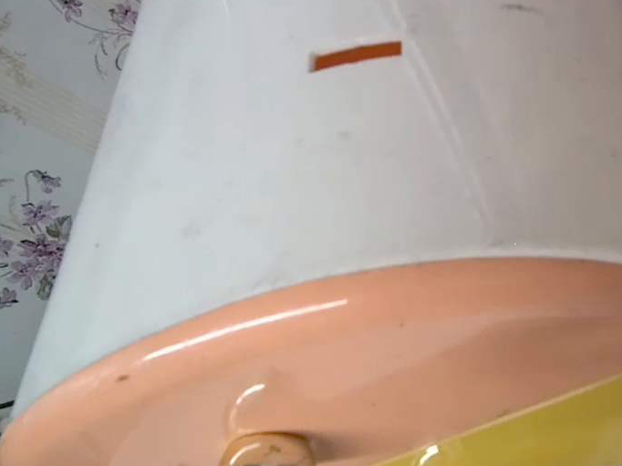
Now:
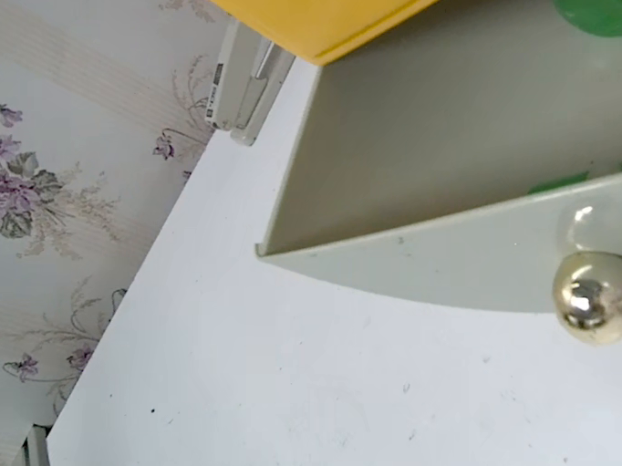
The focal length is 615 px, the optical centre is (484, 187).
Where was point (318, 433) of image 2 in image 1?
out of view
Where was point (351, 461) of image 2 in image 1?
out of view
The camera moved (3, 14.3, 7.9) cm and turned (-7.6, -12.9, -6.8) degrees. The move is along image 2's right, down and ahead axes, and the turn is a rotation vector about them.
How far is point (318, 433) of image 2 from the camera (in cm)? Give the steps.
Match in image 1: out of view, so can't triangulate
Depth by eye ≈ 29.8 cm
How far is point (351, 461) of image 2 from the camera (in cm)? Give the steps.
Match in image 1: out of view, so can't triangulate
Depth by eye ≈ 27.6 cm
